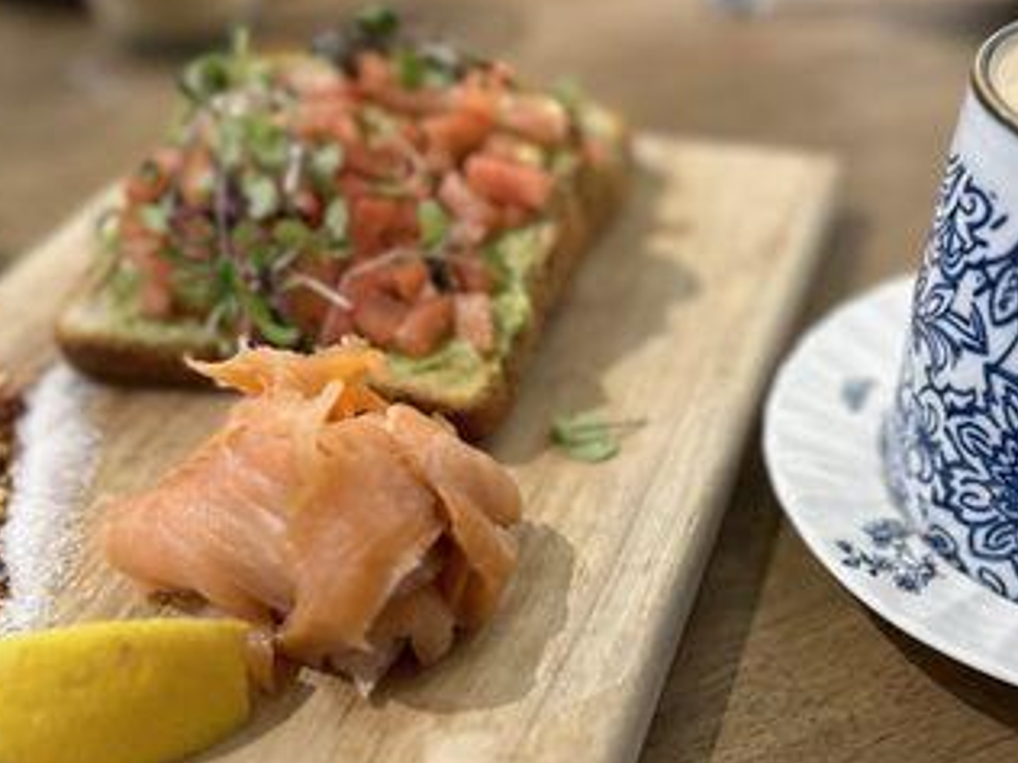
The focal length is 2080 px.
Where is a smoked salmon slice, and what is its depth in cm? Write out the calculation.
Pixel: (326, 516)
Opposite edges: (120, 500), (517, 558)
Apparent size = √((517 - 120)² + (558 - 500)²) = 401 px
Actual size ≈ 7.6 cm
Distance = focal length × actual size / apparent size = 2080 × 7.6 / 401 = 39.4 cm
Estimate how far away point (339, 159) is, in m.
0.484
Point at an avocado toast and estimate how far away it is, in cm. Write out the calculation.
Pixel: (355, 217)
Opposite edges: (98, 262), (626, 172)
Apparent size = √((626 - 98)² + (262 - 172)²) = 536 px
Actual size ≈ 12.4 cm
Distance = focal length × actual size / apparent size = 2080 × 12.4 / 536 = 48.1 cm
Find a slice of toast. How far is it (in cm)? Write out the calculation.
Pixel: (404, 381)
Opposite edges: (82, 368), (610, 220)
Apparent size = √((610 - 82)² + (368 - 220)²) = 548 px
Actual size ≈ 12.4 cm
Distance = focal length × actual size / apparent size = 2080 × 12.4 / 548 = 47.1 cm
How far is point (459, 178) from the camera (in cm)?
49.8
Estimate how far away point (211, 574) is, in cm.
39.9
